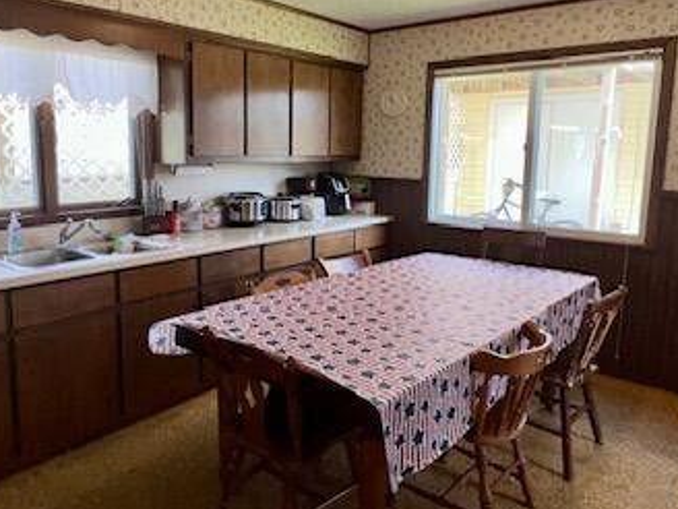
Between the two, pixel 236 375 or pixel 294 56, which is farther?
pixel 294 56

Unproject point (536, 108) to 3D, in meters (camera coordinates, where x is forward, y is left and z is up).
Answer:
(3.79, -1.31, 0.99)

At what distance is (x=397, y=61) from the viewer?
4.34m

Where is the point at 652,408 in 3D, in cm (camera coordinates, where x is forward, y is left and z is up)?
(324, -170, -83)

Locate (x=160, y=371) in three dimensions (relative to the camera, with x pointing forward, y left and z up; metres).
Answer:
(2.87, 0.94, -0.60)

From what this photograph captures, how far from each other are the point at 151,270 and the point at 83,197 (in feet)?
2.38

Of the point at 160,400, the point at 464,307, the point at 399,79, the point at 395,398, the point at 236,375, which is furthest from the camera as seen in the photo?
the point at 399,79

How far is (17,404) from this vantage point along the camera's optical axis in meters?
2.28

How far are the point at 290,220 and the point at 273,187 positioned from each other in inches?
16.1

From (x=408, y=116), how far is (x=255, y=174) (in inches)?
50.7

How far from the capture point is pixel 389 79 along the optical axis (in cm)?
441

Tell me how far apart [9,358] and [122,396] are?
62 centimetres

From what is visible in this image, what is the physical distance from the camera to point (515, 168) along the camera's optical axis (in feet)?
13.0

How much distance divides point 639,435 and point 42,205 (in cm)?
326

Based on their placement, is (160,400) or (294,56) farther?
(294,56)

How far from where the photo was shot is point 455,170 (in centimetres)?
428

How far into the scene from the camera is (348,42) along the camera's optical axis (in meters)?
4.29

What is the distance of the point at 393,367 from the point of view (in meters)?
1.70

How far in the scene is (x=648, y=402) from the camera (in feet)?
10.9

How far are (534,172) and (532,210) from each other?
0.26m

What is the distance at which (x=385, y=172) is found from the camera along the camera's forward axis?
4.55 meters

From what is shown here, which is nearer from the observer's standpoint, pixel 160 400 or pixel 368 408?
pixel 368 408

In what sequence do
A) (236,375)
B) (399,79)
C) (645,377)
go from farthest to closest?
(399,79), (645,377), (236,375)
